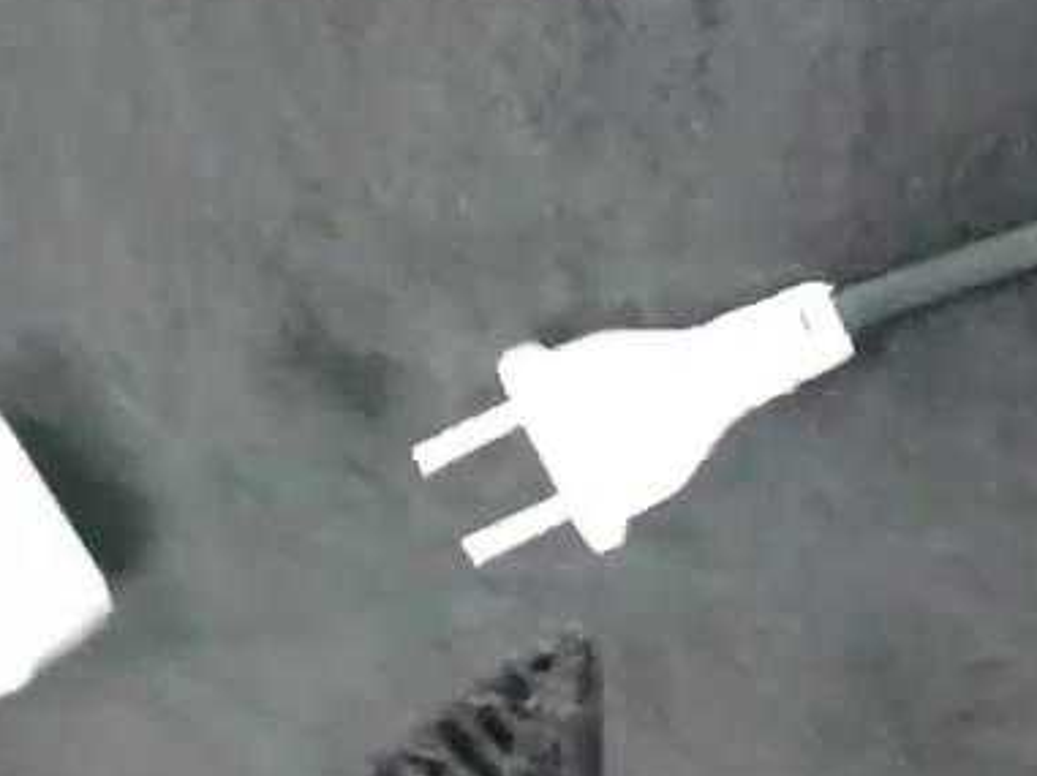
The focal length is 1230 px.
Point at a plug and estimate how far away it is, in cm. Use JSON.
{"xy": [624, 409], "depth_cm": 14.7}
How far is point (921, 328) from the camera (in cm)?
14.4
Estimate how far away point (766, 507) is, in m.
0.16
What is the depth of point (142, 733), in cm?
18.0
